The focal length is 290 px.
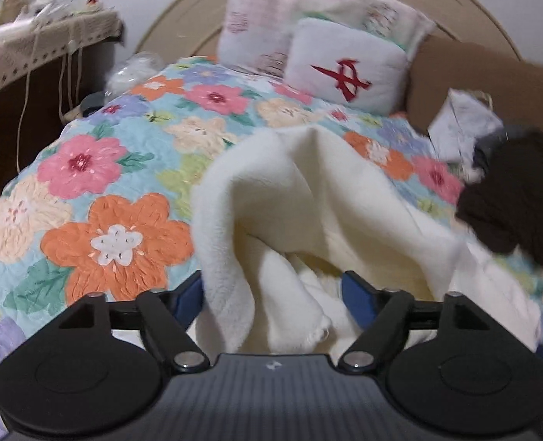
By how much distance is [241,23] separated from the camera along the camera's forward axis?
741 mm

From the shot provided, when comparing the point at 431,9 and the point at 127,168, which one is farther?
the point at 431,9

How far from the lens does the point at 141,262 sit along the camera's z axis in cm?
30.2

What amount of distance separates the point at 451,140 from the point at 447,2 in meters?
0.508

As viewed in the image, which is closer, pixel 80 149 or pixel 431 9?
pixel 80 149

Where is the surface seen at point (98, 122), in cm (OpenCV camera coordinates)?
(-34.5, -19.3, 47.6)

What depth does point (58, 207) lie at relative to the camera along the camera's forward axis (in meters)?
0.316

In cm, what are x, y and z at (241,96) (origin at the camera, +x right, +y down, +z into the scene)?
(-7.5, -30.9, 67.0)

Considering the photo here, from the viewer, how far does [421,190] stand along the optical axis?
557mm

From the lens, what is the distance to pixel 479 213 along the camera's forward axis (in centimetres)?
51.1

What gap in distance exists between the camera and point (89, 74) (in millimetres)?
924

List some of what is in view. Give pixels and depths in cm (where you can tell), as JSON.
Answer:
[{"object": "floral quilt", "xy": [106, 210], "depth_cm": 33.9}, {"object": "dark brown garment", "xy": [515, 202], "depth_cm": 46.7}, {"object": "cluttered side table", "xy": [36, 48]}, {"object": "cream fleece garment", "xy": [307, 202]}]

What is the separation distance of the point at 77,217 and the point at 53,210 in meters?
0.043

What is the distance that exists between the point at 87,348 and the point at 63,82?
1.195m

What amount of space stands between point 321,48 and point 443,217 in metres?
0.561

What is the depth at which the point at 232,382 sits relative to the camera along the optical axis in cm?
5.5

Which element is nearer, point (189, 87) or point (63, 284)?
point (63, 284)

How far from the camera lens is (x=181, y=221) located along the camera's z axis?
363 millimetres
